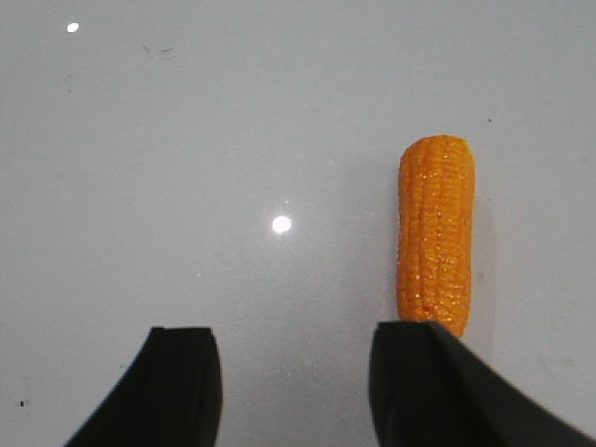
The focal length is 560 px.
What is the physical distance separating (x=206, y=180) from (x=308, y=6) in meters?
0.190

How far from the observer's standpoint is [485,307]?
1.065ft

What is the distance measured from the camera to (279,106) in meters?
0.433

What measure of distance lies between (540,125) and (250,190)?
199 mm

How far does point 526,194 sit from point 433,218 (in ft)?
0.270

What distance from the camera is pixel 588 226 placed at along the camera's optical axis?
1.109 ft

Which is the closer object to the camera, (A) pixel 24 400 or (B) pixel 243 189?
(A) pixel 24 400

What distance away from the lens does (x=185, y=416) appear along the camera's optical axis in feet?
0.283

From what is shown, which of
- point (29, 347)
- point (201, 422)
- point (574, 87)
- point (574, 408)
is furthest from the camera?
point (574, 87)

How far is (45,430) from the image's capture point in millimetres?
333

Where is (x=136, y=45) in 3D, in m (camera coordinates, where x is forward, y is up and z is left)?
(0.502, 0.160, 0.144)

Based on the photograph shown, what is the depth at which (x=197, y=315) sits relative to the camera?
0.353 m

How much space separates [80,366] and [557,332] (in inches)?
10.93

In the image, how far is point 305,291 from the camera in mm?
349

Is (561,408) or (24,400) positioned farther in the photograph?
(24,400)

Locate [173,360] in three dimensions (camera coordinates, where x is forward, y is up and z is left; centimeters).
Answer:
(10.1, -2.4, 2.2)

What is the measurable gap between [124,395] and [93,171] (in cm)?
36.9

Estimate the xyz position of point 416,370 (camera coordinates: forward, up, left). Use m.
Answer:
(0.099, -0.026, -0.021)

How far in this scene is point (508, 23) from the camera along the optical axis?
0.432 meters

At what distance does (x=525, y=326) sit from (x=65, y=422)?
26.8 cm

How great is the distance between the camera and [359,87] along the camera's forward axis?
427mm

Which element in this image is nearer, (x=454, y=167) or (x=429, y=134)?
(x=454, y=167)

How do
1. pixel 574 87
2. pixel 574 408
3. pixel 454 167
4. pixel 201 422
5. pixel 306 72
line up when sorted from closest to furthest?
pixel 201 422
pixel 574 408
pixel 454 167
pixel 574 87
pixel 306 72
